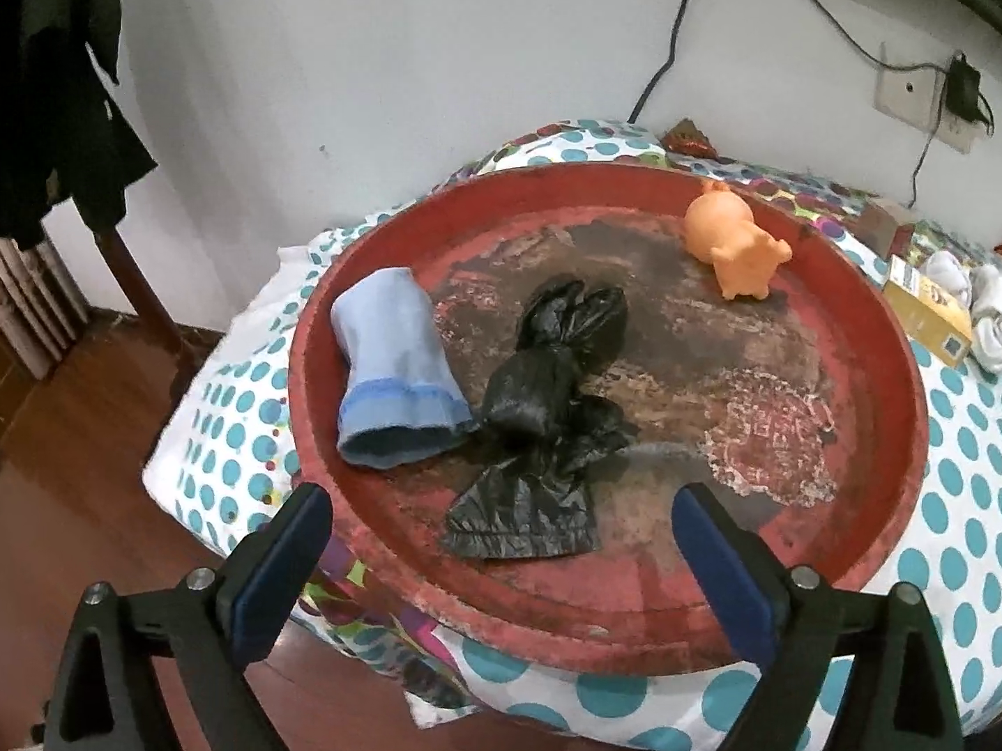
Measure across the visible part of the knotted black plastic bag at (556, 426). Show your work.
Physical size: about 5.4 cm
Edge pixels: (482, 404), (623, 447)
Size in pixels = sqrt((623 - 482)^2 + (447 - 404)^2) = 147 px
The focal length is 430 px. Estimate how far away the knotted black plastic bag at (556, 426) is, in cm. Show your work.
Distance = focal length * physical size / size in pixels = 430 * 5.4 / 147 = 15.8 cm
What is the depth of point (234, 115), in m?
0.530
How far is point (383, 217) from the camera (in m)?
0.579
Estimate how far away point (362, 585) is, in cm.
14.8
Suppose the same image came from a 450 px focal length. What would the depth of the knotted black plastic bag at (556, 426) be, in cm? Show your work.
Distance = focal length * physical size / size in pixels = 450 * 5.4 / 147 = 16.5 cm
